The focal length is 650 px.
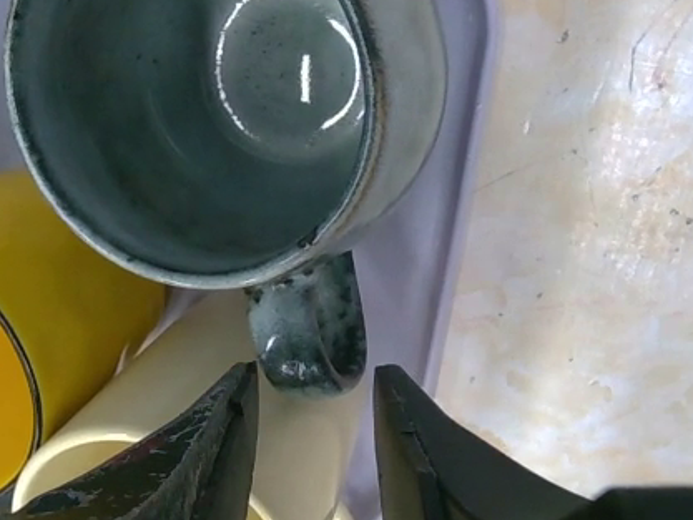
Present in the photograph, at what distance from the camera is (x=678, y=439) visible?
0.227m

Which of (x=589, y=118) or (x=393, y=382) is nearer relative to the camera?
(x=393, y=382)

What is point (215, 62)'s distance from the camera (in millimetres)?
199

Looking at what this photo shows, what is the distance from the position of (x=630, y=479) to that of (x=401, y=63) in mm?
187

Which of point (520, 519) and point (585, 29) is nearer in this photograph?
point (520, 519)

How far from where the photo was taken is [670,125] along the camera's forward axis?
19.5 cm

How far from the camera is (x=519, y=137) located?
0.205m

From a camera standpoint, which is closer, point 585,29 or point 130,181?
point 130,181

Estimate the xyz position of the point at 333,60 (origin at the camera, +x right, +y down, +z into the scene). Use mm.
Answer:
(-4, -60, 200)

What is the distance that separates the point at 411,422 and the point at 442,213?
12.1 centimetres

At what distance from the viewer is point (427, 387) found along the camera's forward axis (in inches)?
9.32

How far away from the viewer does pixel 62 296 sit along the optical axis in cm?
17.7

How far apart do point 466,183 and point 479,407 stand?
0.084 m

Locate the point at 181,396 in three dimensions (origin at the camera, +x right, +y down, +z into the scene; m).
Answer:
(-0.043, 0.035, 0.167)

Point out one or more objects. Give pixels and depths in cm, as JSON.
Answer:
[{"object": "dark grey-green mug", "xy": [200, 82], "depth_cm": 19.5}]

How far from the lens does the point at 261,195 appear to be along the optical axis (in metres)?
0.189

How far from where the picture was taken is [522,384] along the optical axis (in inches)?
9.13

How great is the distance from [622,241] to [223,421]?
6.02 inches
